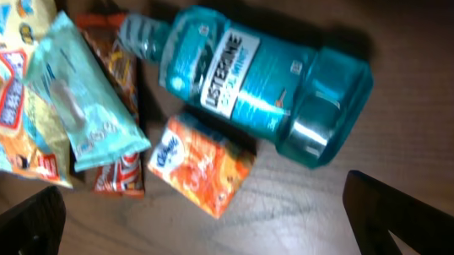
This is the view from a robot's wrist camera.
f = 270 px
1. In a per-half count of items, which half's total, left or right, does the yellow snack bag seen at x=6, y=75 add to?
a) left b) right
a) left
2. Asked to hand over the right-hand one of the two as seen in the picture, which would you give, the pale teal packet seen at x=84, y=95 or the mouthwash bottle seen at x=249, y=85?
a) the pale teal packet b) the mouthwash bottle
b) the mouthwash bottle
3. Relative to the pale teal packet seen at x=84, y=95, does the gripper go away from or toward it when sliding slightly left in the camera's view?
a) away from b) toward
b) toward
